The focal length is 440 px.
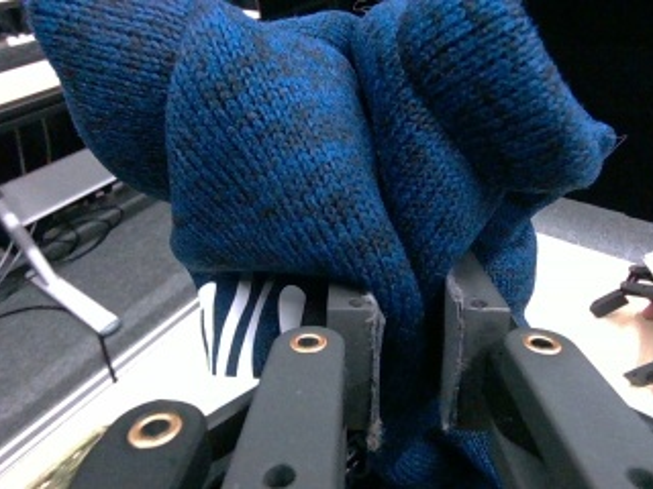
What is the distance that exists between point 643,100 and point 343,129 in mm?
907

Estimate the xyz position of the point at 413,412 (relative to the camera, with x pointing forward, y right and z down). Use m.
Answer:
(0.097, 0.019, 0.037)

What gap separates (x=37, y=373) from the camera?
139.0 centimetres

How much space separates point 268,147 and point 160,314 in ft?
5.12

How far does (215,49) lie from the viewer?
0.07 meters

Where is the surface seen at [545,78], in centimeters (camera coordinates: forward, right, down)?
(6.9, 3.6, -2.7)

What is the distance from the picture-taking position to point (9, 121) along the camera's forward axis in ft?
3.00

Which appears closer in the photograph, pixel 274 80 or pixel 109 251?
pixel 274 80

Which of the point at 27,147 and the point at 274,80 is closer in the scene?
the point at 274,80

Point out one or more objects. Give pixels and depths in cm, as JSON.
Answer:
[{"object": "knit", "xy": [335, 172], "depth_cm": 7.8}]

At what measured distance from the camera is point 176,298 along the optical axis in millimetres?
1572

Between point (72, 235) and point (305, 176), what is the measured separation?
2.11 m

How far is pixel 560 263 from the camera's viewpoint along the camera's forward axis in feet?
1.91

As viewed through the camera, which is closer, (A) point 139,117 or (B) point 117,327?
(A) point 139,117

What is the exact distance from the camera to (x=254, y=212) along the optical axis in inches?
3.23

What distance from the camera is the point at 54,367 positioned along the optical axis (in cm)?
140.1

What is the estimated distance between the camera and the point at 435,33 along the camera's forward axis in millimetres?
71

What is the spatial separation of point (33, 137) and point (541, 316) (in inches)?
72.21
